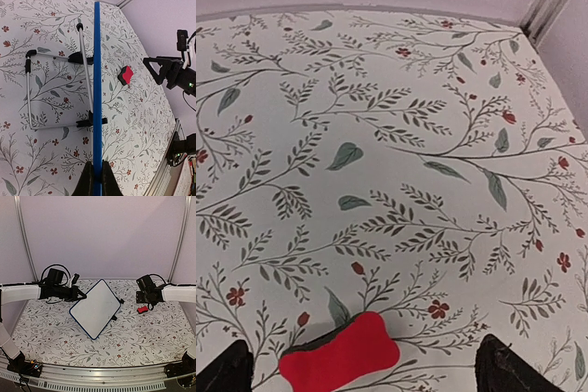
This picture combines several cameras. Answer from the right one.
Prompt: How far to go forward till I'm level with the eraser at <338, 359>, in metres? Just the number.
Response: 0.048

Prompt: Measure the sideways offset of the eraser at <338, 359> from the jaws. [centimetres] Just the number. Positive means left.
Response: 1.4

